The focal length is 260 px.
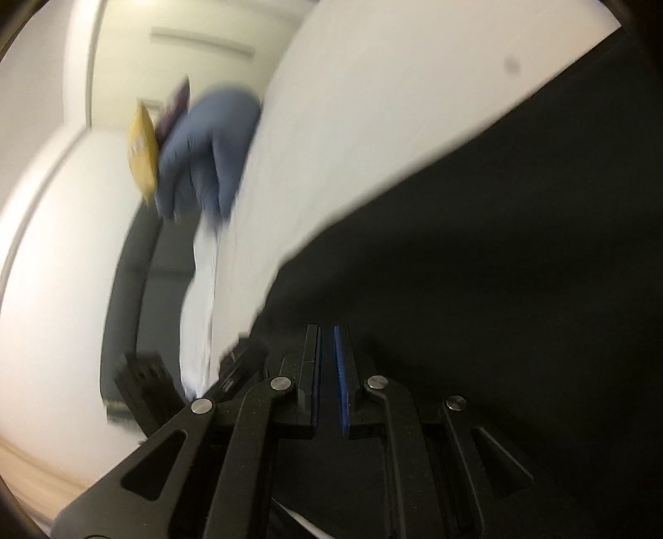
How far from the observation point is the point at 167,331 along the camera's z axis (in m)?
1.52

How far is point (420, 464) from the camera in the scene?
45 mm

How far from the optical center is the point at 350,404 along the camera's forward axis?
0.240 ft

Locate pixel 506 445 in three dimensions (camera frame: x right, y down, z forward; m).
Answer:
(0.050, 0.048, 0.047)

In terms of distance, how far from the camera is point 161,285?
1.60 m

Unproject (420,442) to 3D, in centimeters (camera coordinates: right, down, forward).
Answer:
(2.4, 4.3, 5.3)

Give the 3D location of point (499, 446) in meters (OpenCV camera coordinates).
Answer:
(0.048, 0.049, 0.048)

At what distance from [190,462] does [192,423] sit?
1.5 cm

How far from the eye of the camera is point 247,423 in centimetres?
5.9

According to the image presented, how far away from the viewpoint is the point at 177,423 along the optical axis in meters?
0.06

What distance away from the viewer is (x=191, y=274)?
5.732 ft

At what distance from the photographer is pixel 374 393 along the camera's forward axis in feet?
0.25

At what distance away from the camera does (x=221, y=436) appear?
62mm

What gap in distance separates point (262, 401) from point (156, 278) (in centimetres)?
197.2
